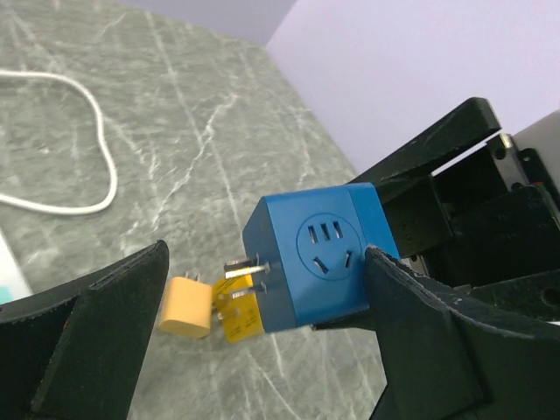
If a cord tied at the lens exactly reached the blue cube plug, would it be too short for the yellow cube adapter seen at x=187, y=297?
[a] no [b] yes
[b] yes
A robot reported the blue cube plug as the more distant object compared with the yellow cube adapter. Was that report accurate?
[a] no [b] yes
[a] no
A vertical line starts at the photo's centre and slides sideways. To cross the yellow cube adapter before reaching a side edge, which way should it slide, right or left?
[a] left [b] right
[a] left
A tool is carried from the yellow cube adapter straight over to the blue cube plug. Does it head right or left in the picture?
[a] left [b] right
[b] right
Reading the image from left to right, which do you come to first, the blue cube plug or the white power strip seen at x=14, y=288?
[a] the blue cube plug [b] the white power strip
[b] the white power strip
